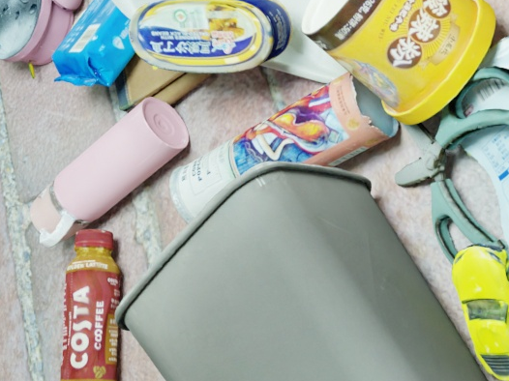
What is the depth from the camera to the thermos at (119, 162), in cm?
94.3
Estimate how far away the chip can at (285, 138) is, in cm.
80.6
